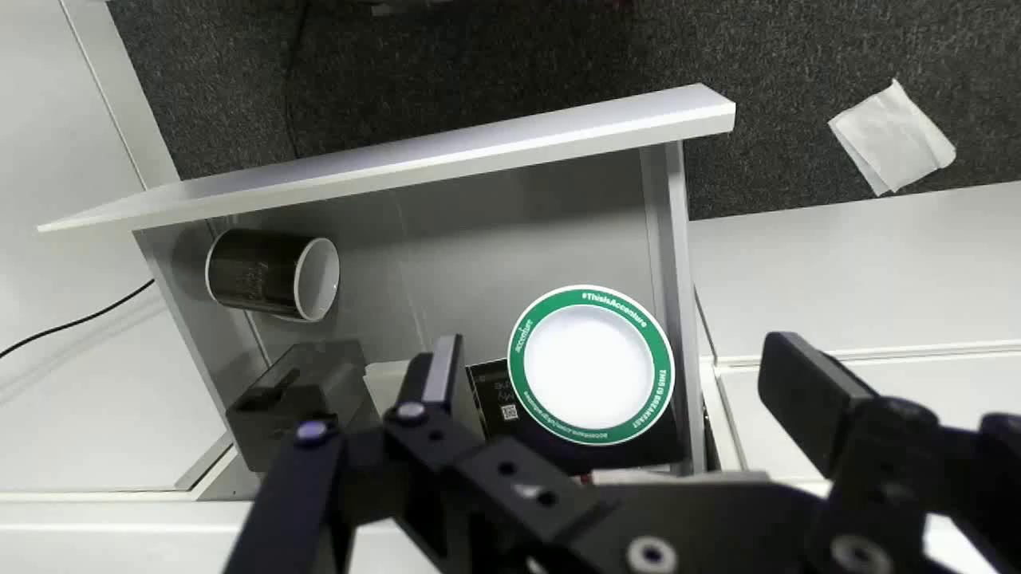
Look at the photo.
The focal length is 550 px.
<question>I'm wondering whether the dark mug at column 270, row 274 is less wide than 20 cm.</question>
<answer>Yes.</answer>
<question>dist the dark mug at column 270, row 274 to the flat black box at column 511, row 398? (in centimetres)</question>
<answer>28.7 cm or so.</answer>
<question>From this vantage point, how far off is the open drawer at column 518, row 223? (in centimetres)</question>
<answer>54.9 cm, roughly.</answer>
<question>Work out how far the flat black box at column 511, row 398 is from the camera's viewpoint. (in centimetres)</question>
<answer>61.8 cm, roughly.</answer>
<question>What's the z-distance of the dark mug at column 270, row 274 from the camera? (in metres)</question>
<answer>Depth: 0.530 m.</answer>
